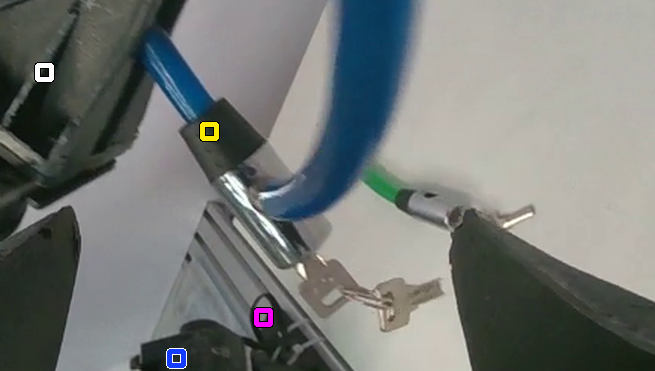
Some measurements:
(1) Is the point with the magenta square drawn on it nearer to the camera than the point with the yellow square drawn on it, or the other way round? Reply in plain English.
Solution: The point with the yellow square drawn on it is closer to the camera.
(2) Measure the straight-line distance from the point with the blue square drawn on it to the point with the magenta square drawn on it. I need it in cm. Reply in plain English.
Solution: That's roughly 17.8 cm.
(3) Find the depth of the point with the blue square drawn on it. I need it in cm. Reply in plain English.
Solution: Around 45.1 cm.
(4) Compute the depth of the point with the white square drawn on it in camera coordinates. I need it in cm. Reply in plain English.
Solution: Around 20.1 cm.
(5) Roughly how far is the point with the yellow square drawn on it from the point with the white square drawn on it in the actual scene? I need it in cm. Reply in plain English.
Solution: Roughly 5.8 cm.
